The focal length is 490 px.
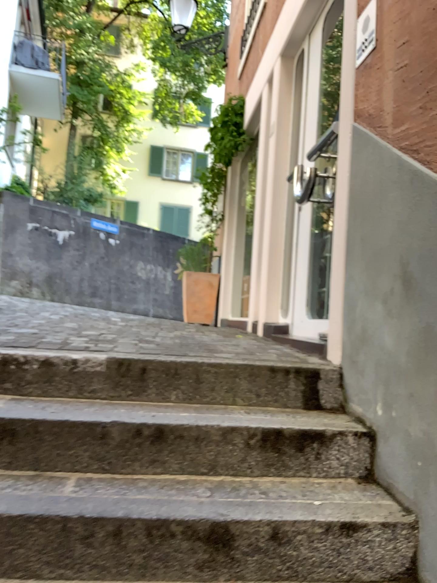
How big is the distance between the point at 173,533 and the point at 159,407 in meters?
0.48

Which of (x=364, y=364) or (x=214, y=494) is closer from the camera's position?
(x=214, y=494)

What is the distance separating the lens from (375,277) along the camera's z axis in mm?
1656

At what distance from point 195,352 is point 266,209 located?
2116 millimetres

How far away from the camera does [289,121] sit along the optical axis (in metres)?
3.70

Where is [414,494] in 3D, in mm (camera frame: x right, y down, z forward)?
(523, 548, 1314)

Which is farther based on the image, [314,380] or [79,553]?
[314,380]

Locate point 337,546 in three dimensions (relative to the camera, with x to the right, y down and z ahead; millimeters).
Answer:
(308, 673, 1283)

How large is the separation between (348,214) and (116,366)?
1077 mm

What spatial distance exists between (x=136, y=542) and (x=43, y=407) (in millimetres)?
558

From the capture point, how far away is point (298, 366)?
190 centimetres

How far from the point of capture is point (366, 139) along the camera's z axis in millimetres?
1832

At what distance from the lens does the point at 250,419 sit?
1618mm

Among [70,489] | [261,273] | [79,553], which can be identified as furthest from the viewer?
[261,273]

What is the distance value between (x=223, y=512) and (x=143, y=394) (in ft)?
2.12

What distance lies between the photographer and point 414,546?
1.30 meters

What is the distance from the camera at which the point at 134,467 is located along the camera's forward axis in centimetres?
151

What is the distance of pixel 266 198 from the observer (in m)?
3.98

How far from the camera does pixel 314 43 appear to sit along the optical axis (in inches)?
127

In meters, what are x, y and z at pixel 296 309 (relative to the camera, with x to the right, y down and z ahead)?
(0.48, 0.12, 3.05)

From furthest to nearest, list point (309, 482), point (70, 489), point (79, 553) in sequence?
point (309, 482), point (70, 489), point (79, 553)

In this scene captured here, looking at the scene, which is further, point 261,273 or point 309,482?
point 261,273

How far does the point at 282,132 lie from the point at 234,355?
235cm
